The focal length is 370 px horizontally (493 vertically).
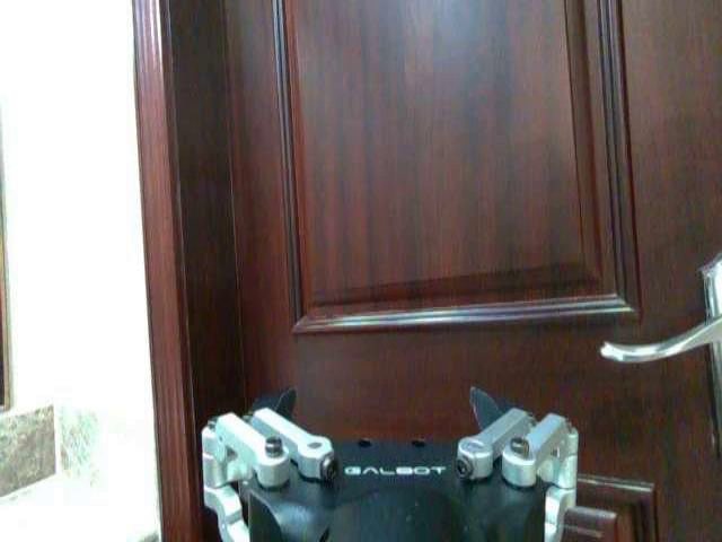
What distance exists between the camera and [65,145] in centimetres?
75.7

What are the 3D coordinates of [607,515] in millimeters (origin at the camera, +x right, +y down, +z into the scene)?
(222, 166, 340)

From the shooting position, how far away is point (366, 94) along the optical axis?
481 millimetres

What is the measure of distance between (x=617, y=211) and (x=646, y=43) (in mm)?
113

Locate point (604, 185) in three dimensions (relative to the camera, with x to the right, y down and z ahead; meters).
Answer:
(0.223, -0.063, 0.348)

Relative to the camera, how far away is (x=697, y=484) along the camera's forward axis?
30.8 centimetres

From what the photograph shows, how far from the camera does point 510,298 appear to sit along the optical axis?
1.278ft

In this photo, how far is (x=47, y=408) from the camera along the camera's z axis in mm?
701

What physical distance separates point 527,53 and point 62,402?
2.942 ft

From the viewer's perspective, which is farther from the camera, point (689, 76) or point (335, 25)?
point (335, 25)

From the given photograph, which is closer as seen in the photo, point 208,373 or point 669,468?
point 669,468

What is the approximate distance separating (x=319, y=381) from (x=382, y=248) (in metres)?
0.166

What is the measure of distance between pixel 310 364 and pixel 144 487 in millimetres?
295

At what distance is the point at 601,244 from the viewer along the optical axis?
0.348m

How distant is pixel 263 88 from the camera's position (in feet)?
1.868

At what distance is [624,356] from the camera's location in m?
0.304

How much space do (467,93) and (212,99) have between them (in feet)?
1.288

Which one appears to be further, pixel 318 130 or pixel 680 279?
pixel 318 130

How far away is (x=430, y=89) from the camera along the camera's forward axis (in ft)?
1.431

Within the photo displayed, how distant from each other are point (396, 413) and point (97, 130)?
682mm

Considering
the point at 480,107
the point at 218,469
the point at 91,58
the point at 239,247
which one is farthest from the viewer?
the point at 91,58

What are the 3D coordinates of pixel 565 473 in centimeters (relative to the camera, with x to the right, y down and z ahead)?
(8.5, 6.3, 15.7)

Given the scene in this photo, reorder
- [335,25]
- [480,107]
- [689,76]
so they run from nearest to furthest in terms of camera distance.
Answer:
[689,76] < [480,107] < [335,25]
